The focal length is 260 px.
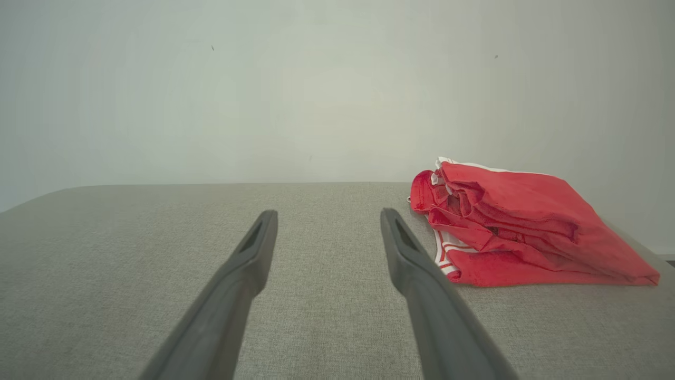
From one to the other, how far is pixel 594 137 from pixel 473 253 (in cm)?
52.4

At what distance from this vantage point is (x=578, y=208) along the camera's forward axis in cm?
27.9

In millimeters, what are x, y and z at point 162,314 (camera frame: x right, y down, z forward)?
(-157, 92, 225)

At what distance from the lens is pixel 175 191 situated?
0.453 meters

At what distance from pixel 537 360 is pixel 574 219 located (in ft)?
0.394

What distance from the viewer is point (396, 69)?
0.517 m

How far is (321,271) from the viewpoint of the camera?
260mm

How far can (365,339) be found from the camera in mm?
201

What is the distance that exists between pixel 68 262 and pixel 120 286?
0.102 metres

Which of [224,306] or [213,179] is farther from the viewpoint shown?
[213,179]

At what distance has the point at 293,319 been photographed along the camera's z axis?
0.710 ft

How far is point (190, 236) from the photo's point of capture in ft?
1.042

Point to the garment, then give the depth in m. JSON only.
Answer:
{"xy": [517, 227], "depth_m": 0.235}

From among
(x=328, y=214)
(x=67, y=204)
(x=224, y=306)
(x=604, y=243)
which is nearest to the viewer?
(x=224, y=306)

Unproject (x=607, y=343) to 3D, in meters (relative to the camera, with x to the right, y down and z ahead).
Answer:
(0.209, 0.104, 0.189)

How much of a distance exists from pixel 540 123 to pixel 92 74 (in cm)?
100.8

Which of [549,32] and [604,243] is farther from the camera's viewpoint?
[549,32]

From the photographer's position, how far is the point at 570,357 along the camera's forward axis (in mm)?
183
